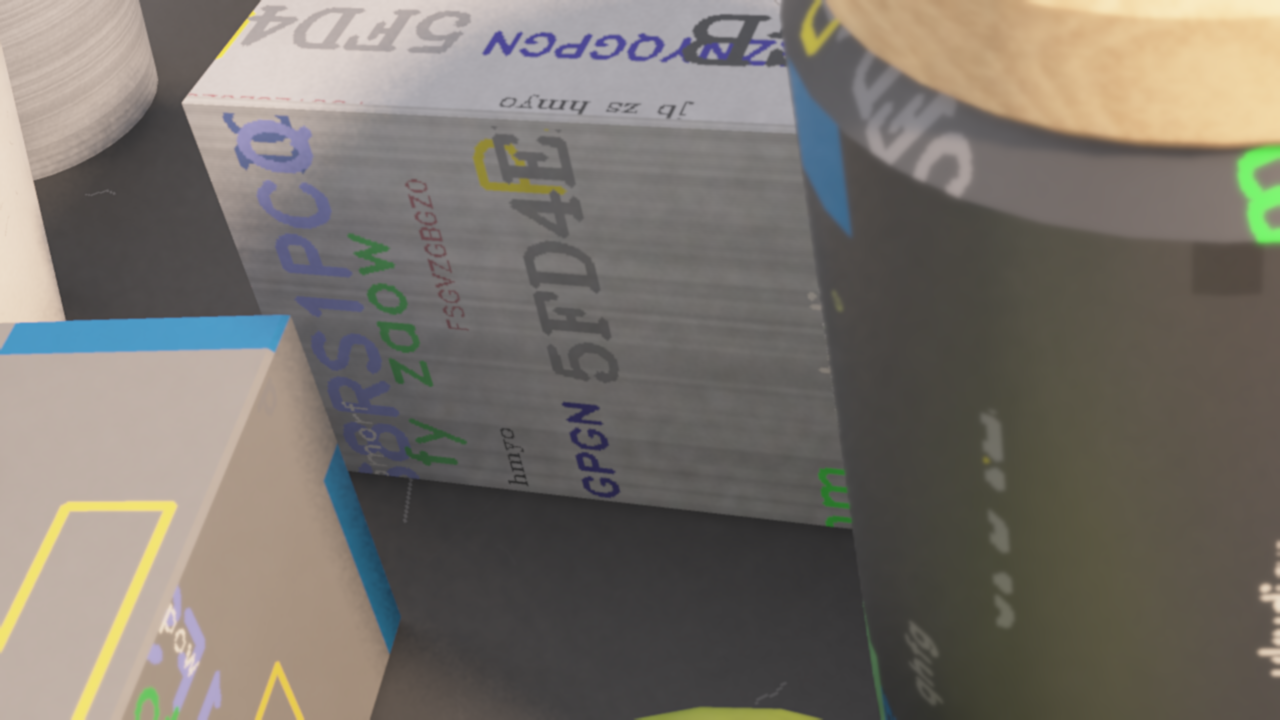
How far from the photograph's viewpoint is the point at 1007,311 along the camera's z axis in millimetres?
170

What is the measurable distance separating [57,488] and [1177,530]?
0.143m

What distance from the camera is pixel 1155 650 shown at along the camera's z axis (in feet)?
0.622

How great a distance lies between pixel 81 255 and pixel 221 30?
0.262 ft

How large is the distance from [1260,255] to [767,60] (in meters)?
0.130

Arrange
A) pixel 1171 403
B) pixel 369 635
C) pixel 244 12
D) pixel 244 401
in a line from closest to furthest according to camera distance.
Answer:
pixel 1171 403, pixel 244 401, pixel 369 635, pixel 244 12

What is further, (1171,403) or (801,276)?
(801,276)

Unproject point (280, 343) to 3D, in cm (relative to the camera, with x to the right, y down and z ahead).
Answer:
(-4.8, -0.2, 27.3)

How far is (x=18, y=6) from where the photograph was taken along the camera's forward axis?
1.317 ft

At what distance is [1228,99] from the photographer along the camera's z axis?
0.495ft

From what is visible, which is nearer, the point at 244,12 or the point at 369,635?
the point at 369,635

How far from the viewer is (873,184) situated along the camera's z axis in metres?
0.174

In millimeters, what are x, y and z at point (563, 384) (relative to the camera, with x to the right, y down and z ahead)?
(-12, 4, 313)

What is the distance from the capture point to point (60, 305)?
381mm

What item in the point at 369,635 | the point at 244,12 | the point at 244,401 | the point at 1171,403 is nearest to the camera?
the point at 1171,403

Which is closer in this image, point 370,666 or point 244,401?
point 244,401

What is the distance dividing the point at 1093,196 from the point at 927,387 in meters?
0.031

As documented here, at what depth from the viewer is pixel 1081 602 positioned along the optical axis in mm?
189

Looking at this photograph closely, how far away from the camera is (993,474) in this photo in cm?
18.5

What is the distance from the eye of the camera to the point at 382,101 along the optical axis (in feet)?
0.940

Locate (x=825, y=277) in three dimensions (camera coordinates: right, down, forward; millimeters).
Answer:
(18, -8, 198)

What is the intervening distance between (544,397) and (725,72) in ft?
0.212

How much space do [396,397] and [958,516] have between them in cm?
15.1
